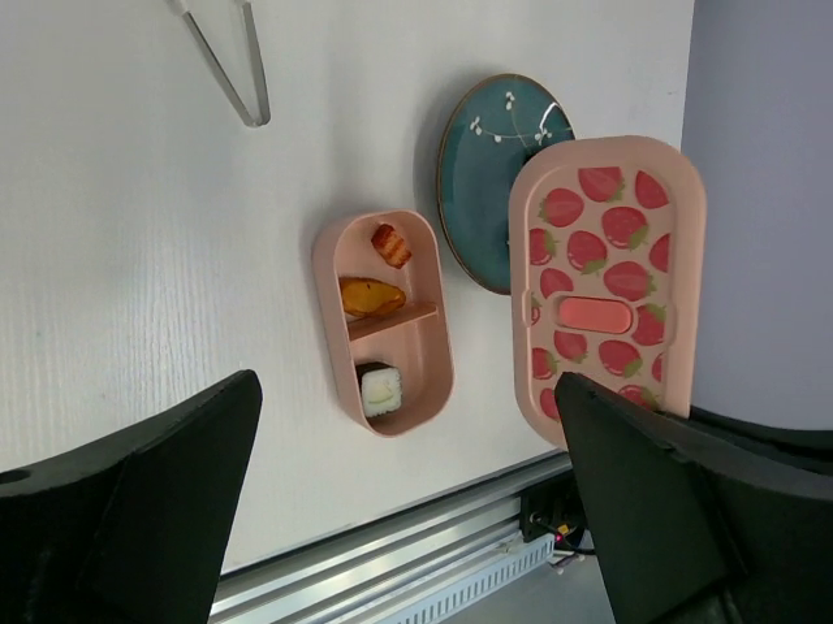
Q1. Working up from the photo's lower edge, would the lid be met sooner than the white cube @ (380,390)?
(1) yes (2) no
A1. (2)

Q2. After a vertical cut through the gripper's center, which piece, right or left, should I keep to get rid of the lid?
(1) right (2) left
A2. (2)

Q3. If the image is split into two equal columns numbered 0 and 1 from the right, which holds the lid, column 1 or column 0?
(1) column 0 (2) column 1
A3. (1)

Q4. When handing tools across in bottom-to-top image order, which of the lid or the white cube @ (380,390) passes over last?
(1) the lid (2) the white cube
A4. (1)

